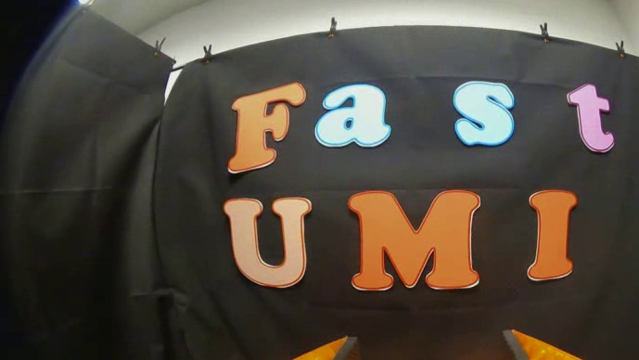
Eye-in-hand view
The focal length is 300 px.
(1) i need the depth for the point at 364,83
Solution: Roughly 38.6 inches
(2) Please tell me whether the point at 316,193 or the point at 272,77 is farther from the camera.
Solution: The point at 272,77
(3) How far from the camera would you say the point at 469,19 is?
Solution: Roughly 43.5 inches
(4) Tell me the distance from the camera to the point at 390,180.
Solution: Roughly 33.6 inches
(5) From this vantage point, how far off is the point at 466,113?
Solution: Roughly 33.8 inches
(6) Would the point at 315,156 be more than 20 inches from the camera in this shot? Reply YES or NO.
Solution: YES
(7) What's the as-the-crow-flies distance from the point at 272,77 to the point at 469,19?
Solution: Roughly 35.9 inches
